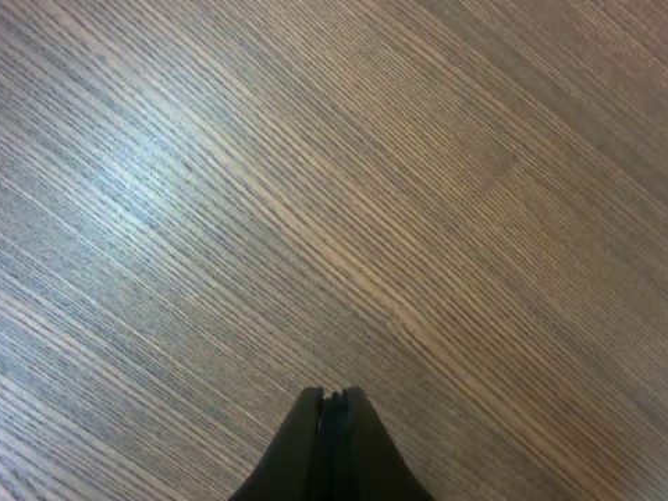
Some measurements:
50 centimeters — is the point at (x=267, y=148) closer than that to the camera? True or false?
True.
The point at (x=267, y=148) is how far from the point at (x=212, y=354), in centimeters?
8 centimeters.
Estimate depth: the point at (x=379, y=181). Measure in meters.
0.19 meters.
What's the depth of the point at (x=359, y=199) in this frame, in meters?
0.19 meters.
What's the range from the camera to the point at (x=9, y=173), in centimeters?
16 centimeters.
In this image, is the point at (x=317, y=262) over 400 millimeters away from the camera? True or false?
False.
